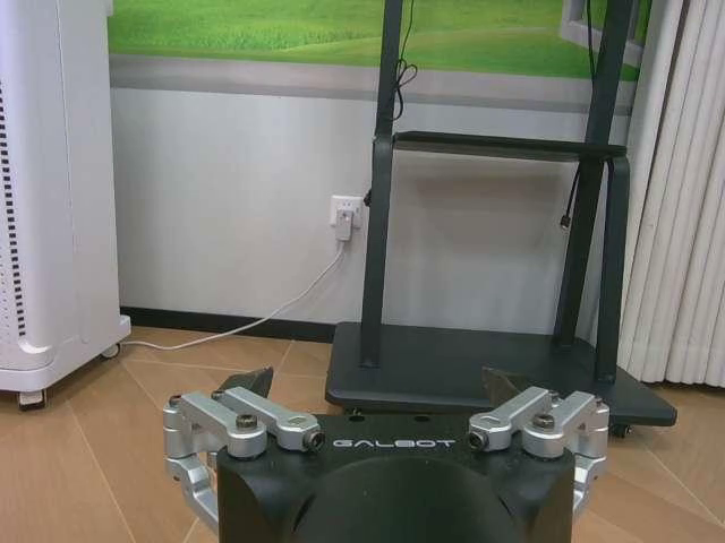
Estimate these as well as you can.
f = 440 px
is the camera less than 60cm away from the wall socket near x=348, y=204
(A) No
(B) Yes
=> A
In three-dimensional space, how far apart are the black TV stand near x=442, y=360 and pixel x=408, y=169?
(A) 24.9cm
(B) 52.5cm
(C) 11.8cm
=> B
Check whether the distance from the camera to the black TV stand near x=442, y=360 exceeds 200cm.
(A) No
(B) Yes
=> A
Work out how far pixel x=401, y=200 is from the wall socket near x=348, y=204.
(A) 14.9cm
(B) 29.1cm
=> A
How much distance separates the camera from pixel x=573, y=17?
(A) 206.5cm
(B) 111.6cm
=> B
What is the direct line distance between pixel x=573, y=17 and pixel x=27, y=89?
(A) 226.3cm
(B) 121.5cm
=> B
